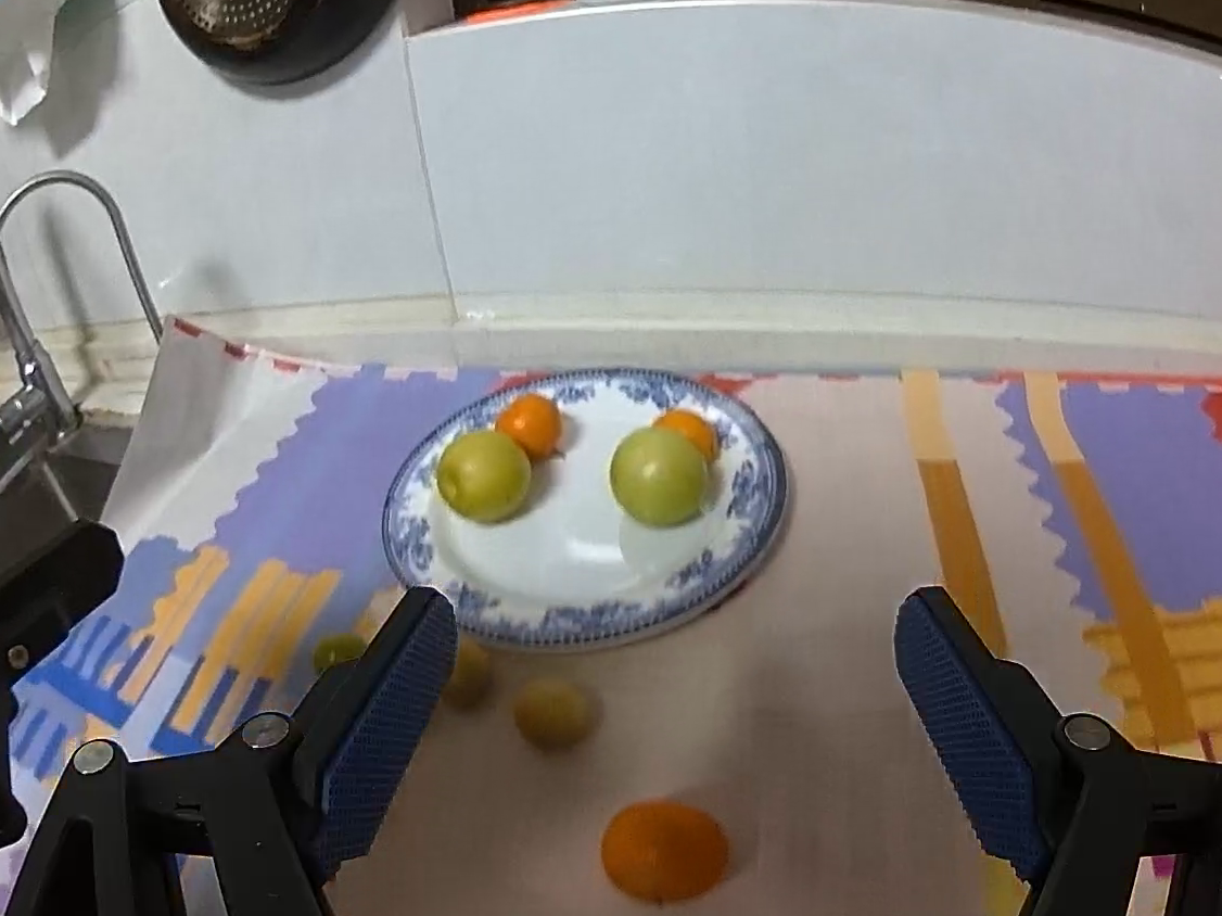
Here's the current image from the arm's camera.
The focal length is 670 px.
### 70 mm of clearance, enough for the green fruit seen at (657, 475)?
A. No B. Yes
B

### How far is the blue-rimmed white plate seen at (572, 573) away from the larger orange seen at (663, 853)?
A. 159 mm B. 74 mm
A

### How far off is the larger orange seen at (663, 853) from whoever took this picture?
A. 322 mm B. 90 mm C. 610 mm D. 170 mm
D

